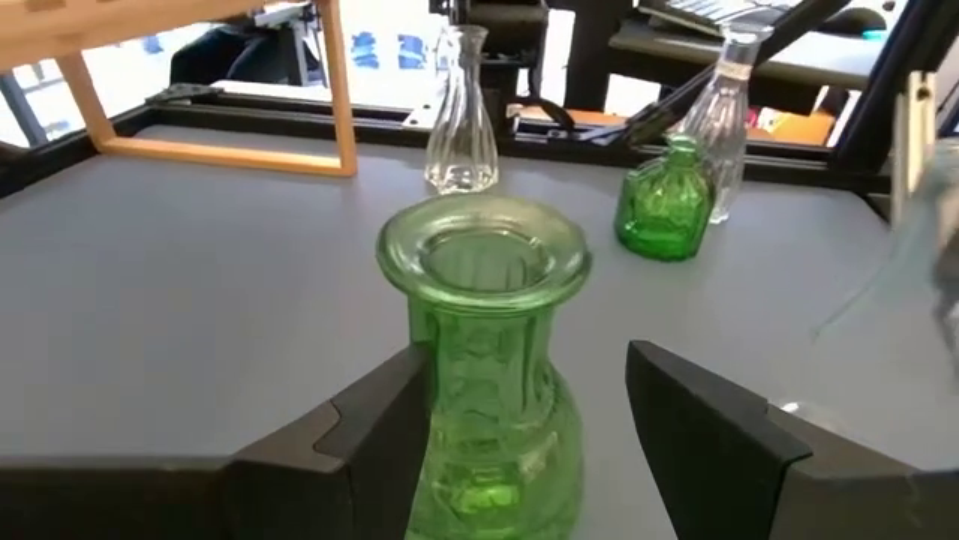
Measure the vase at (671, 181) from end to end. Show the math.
Physical size ~ 8.8 cm
Edge pixels: (649, 256), (685, 135)
Apparent size = sqrt((685 - 649)**2 + (256 - 135)**2) = 126 px
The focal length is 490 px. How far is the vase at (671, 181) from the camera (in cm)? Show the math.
Distance = focal length * physical size / apparent size = 490 * 8.8 / 126 = 34.2 cm
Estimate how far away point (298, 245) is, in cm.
34.6
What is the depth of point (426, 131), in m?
0.494
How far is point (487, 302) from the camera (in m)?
0.101
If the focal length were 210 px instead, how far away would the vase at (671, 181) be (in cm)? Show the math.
Distance = focal length * physical size / apparent size = 210 * 8.8 / 126 = 14.7 cm
